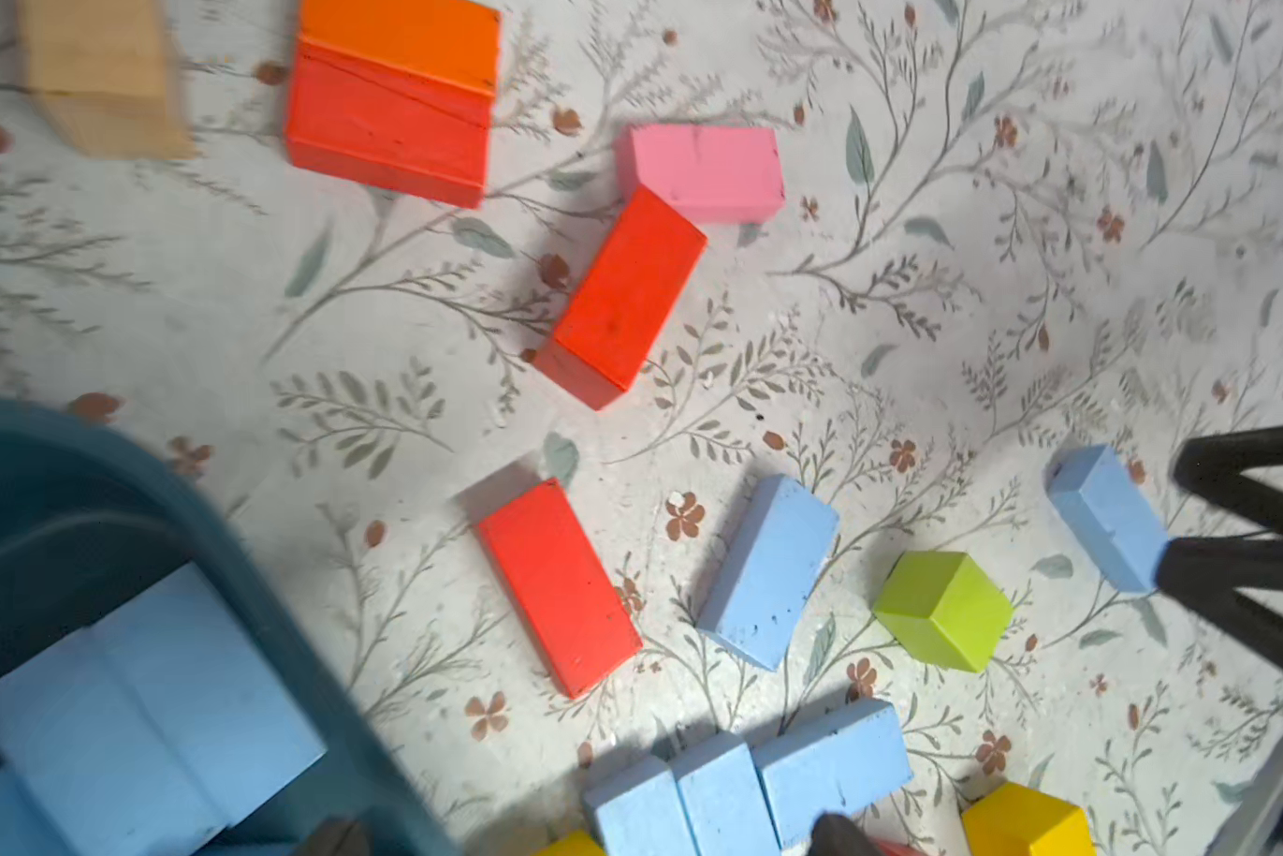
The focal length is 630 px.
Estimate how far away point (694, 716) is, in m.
0.22
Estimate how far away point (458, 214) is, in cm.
20.5
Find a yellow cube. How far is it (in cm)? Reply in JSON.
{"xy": [1027, 831], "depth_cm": 23.4}
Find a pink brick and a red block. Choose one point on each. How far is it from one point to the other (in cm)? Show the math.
Pink brick: at (709, 171), depth ≈ 21.9 cm
Red block: at (534, 538), depth ≈ 19.3 cm
Gap across the image ≈ 13.1 cm
Depth gap = 21.9 - 19.3 = 2.6 cm
Distance = √(gap across the image² + depth gap²) = √(13.1² + 2.6²) = 13.4 cm
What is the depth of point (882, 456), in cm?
24.9
